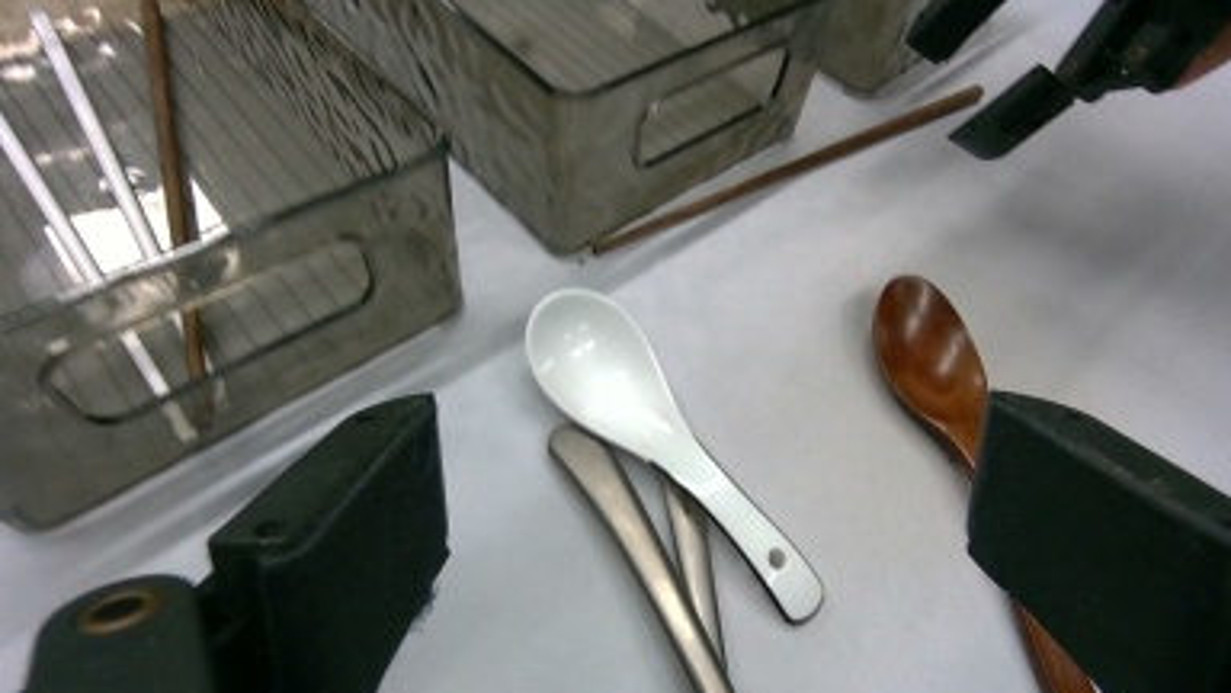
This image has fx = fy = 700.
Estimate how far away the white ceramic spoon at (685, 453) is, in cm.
23.0
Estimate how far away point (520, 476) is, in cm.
23.1
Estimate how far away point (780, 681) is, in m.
0.206
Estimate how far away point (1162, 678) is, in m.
0.069
